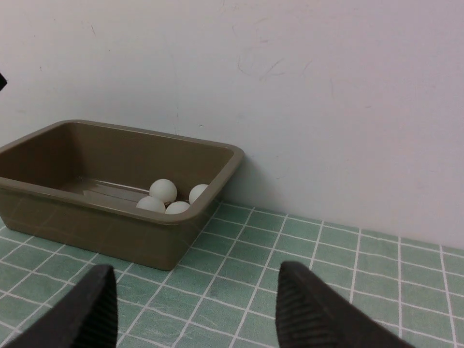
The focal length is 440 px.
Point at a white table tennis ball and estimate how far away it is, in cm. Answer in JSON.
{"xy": [164, 192], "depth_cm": 60.7}
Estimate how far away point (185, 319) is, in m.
0.432
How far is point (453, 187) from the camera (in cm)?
52.6
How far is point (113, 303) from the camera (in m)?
0.111
